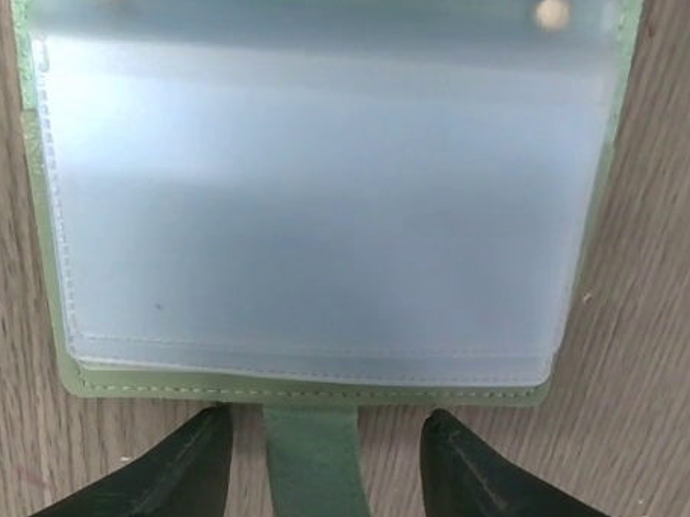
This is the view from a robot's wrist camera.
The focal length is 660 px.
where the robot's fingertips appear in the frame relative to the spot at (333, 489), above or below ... Above
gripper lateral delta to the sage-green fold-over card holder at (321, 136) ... Right 0.1 cm
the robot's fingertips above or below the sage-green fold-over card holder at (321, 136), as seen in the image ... Below
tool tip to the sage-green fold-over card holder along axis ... 1.2 cm
